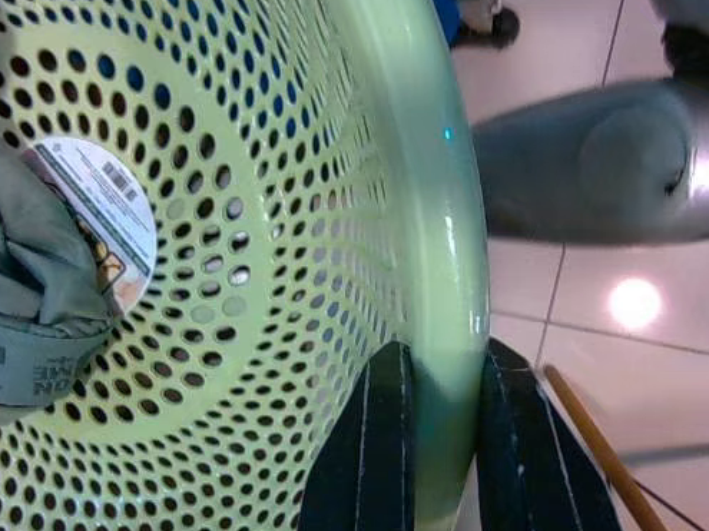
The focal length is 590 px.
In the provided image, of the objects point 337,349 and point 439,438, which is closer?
point 439,438

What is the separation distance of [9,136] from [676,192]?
0.259 meters

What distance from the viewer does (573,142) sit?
0.895ft

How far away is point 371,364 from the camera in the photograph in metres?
0.089

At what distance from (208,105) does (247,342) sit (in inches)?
3.05

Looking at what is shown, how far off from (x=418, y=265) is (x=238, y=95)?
11.6 cm

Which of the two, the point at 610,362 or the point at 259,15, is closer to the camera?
the point at 259,15

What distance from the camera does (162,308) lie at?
20.5cm

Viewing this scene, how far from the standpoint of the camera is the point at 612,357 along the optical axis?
911 mm

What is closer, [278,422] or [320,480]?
[320,480]

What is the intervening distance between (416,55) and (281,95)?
91 mm

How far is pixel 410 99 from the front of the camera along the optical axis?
0.290ft

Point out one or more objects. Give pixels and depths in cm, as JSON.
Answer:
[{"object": "basket", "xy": [403, 202], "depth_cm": 9.1}, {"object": "grey garment", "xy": [9, 302], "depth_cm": 19.7}]

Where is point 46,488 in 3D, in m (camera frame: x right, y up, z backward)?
(-0.107, -0.078, -0.208)

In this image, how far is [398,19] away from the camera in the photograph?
88mm

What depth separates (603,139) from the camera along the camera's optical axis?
26.1 cm

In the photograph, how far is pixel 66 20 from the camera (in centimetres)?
19.8

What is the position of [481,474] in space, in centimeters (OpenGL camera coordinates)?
(1.9, -3.2, -8.7)
